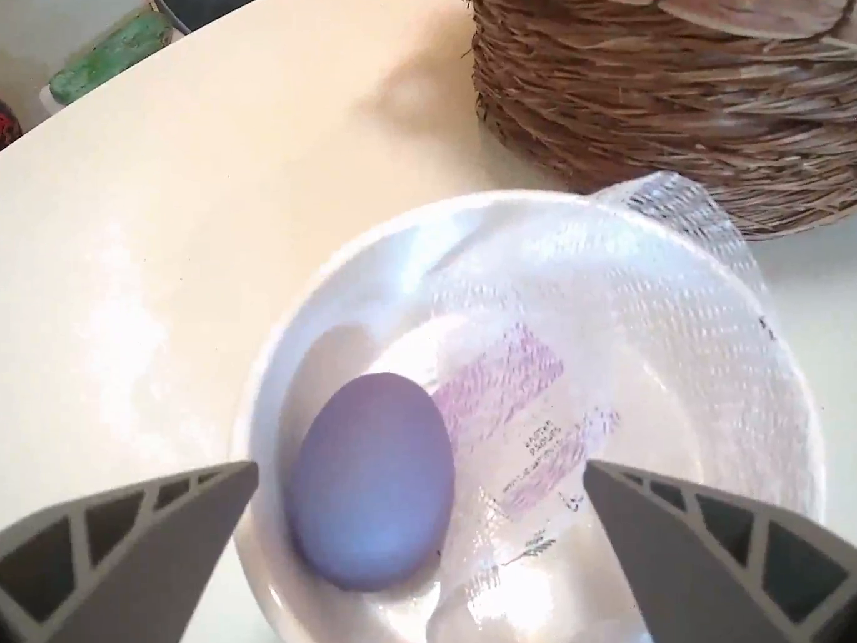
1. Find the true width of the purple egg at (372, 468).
4.0 centimeters
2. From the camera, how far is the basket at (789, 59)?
It's 14.4 centimeters away.
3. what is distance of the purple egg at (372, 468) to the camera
Depth: 14.2 centimeters.
